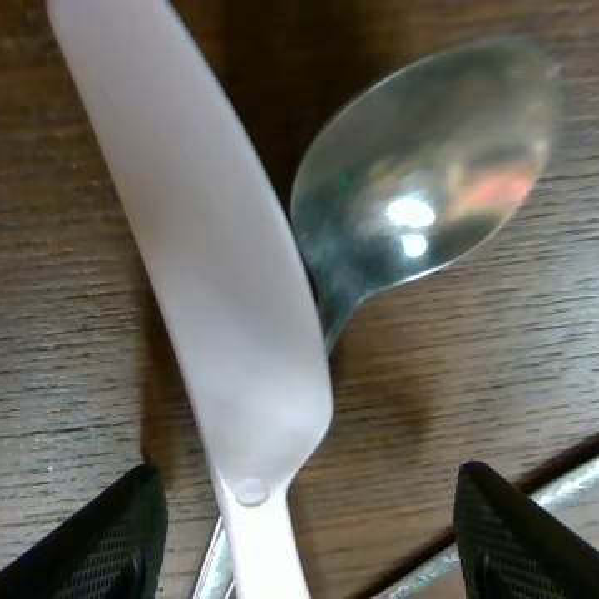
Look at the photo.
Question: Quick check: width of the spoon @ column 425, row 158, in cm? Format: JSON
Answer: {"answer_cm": 2.5}

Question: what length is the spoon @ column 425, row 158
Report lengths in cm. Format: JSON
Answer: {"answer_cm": 4.1}

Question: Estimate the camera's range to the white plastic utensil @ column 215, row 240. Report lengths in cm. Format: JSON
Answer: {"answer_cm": 6.9}

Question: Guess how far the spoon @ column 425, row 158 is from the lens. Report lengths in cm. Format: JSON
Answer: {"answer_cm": 6.6}

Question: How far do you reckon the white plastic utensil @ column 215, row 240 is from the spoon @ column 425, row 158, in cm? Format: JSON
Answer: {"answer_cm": 2.8}

